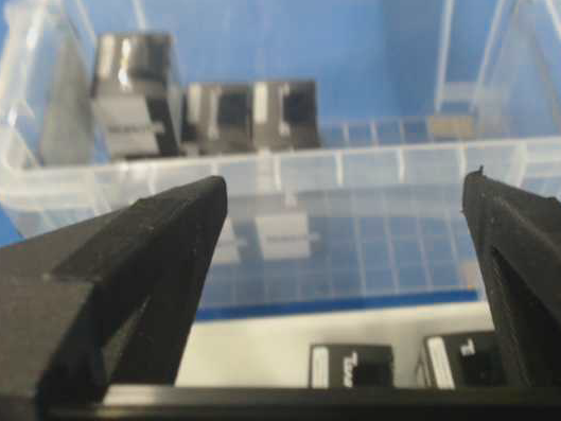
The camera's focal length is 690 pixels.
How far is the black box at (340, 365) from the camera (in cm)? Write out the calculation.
True size ≈ 4.5 cm
Edges: (310, 365), (392, 365)
Size in pixels = 392 - 310 = 82 px
Distance = focal length * true size / size in pixels = 690 * 4.5 / 82 = 37.9 cm
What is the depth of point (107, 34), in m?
0.457
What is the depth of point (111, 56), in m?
0.448
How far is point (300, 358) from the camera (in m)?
0.421
